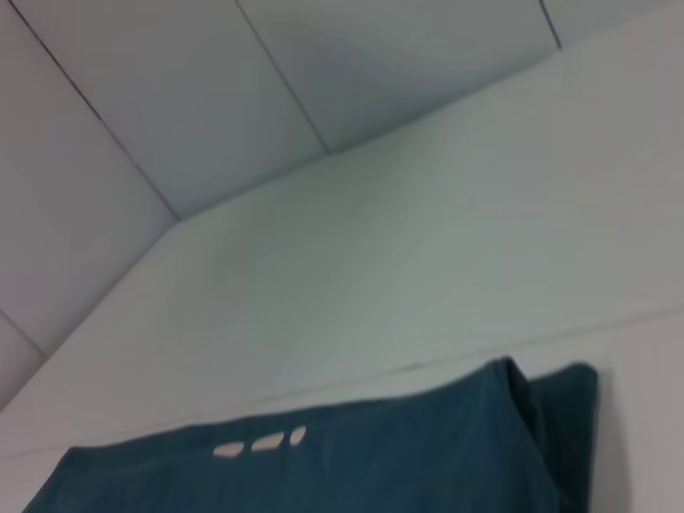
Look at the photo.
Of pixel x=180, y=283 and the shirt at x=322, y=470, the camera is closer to the shirt at x=322, y=470.
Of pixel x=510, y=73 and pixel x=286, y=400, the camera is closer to pixel x=286, y=400.
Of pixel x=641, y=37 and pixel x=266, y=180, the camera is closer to pixel x=641, y=37.
